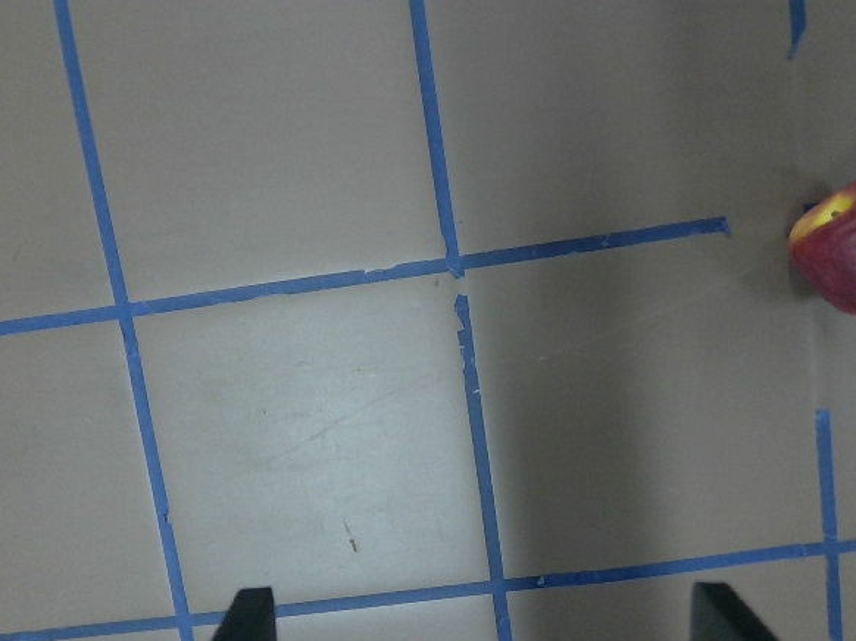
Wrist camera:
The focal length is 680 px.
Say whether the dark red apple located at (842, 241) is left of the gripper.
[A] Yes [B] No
[B]
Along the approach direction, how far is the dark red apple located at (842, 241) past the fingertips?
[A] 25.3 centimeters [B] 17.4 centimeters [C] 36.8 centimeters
[A]
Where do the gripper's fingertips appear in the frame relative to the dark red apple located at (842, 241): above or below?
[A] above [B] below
[B]
